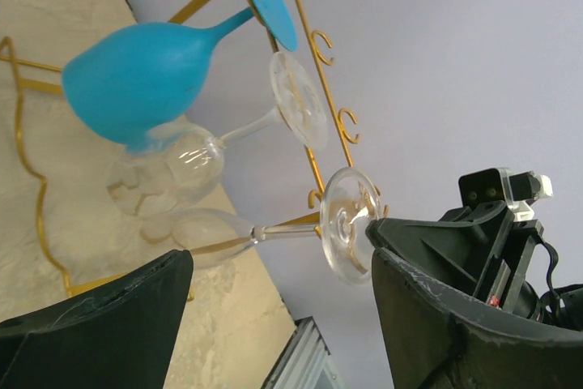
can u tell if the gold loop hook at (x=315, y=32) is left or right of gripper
Right
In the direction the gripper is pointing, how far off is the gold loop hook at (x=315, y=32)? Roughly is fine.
17in
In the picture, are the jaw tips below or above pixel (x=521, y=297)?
Above
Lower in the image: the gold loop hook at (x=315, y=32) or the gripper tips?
The gripper tips
